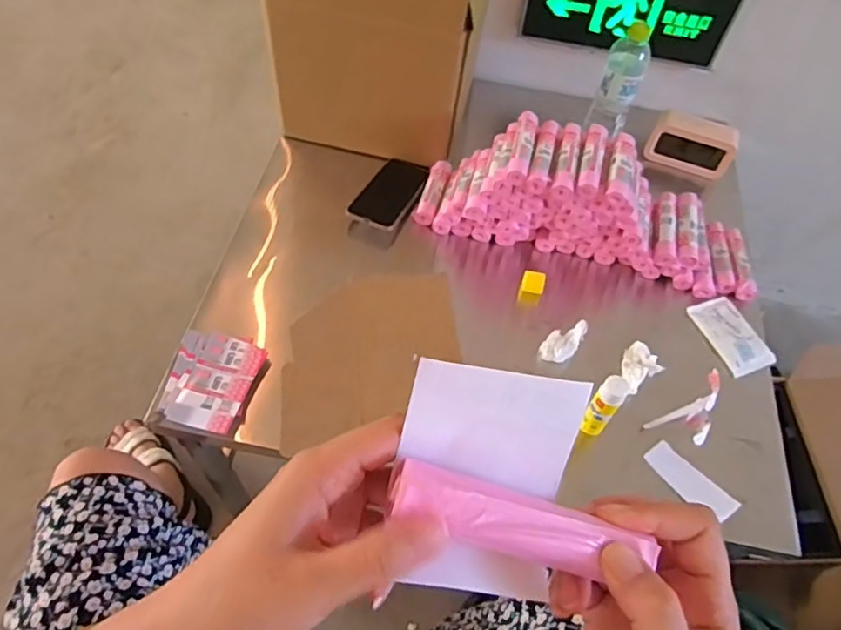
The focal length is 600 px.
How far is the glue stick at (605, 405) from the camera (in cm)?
71.7
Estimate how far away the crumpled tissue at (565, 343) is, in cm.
82.1
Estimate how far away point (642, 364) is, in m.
0.790
